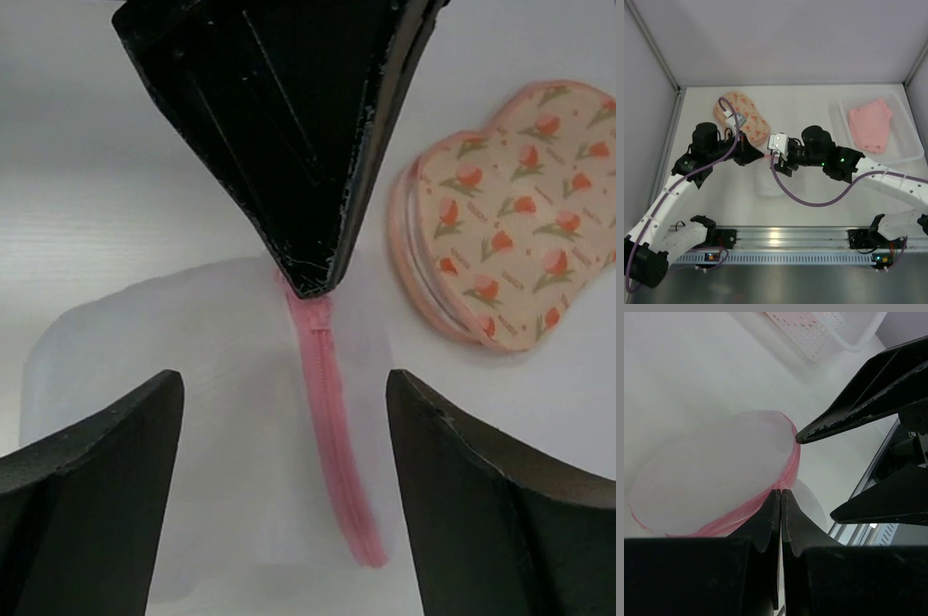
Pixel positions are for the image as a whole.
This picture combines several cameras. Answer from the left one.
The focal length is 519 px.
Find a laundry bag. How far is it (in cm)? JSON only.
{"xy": [231, 403], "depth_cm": 36.4}
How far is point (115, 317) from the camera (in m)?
0.359
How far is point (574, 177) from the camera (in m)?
0.486
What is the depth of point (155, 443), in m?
0.121
